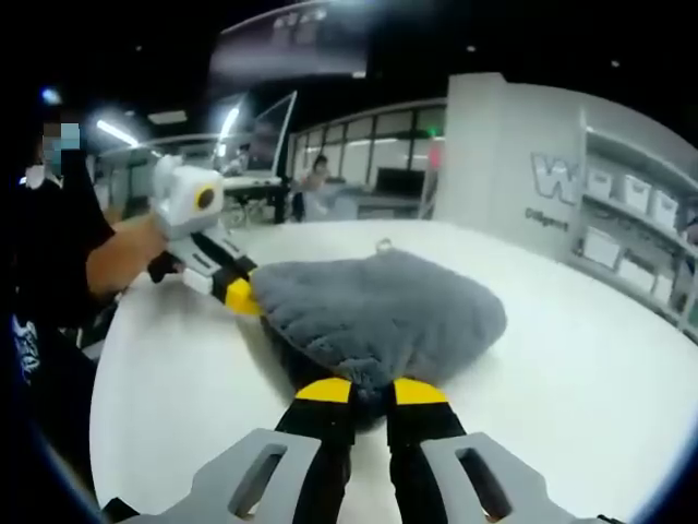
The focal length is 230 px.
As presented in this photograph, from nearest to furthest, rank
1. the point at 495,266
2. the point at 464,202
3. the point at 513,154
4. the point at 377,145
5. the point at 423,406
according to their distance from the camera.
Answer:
1. the point at 423,406
2. the point at 495,266
3. the point at 513,154
4. the point at 464,202
5. the point at 377,145

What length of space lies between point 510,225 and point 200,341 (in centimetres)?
280.0

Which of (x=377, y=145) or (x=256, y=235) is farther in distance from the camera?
(x=377, y=145)

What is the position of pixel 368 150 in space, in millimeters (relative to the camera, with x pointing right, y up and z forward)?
(96, 2506, 4258)

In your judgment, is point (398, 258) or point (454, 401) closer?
point (454, 401)

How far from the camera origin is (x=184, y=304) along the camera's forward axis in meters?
0.220

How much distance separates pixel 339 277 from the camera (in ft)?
0.638

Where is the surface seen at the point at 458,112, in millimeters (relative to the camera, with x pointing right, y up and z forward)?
(1184, 1988, 2193)

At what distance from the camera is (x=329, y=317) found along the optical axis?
14.7 cm

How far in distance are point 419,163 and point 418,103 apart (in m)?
1.125

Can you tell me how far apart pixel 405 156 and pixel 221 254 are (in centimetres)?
413.2

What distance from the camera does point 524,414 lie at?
0.129m

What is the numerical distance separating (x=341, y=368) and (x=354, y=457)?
6.1 cm

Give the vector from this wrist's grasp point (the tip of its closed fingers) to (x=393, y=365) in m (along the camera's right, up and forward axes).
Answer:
(0.005, 0.006, -0.011)

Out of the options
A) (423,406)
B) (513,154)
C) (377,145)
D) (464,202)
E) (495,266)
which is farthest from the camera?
(377,145)

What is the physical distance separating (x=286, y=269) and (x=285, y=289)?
27 mm

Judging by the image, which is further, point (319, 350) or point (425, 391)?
point (319, 350)

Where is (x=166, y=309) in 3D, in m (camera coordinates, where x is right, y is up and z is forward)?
(-0.238, -0.044, 0.201)

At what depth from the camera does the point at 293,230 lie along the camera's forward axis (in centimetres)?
57.9

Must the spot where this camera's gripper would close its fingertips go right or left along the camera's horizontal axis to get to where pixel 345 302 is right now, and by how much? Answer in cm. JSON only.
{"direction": "left", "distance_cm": 2.4}

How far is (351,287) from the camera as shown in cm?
18.5

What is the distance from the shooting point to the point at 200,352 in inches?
6.35

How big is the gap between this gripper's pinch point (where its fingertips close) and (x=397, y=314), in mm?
39

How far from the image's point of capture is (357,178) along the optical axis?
4.617 m

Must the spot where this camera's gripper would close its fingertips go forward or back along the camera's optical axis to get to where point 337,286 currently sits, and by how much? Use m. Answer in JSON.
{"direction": "forward", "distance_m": 0.056}

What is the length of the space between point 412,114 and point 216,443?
4.482 metres

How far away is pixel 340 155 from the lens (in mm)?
4724
